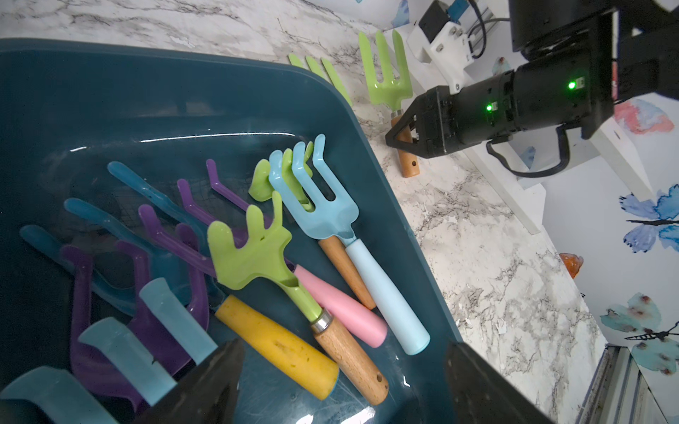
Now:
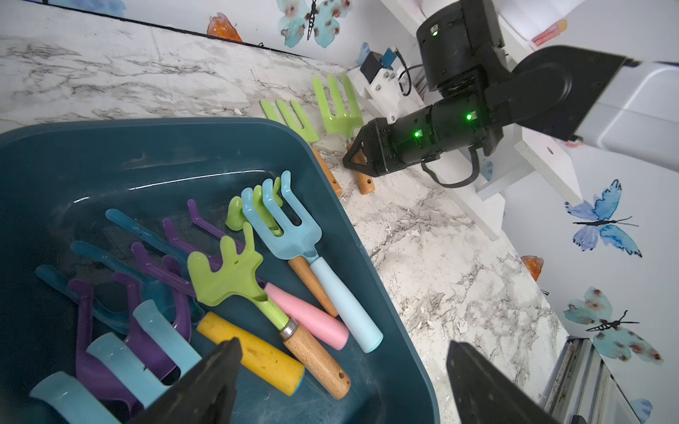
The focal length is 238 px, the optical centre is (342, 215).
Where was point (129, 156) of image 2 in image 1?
[137, 99]
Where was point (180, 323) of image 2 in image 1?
[197, 307]
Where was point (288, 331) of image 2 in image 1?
[321, 324]
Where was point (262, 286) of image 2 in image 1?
[291, 269]
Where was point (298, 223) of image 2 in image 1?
[332, 197]
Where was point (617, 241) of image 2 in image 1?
[678, 244]
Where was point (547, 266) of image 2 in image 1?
[586, 266]
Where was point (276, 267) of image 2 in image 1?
[305, 247]
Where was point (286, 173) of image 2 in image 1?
[321, 137]
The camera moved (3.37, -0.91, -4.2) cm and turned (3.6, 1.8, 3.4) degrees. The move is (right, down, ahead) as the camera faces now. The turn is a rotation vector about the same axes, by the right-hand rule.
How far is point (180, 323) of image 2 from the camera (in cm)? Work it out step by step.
In image 1: (197, 307)
Lens distortion: small, but non-square pixels can throw off triangulation
Depth ≈ 19.8 cm
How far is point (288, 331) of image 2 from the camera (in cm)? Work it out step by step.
In image 1: (321, 324)
Lens distortion: small, but non-square pixels can throw off triangulation
Depth ≈ 22.6 cm
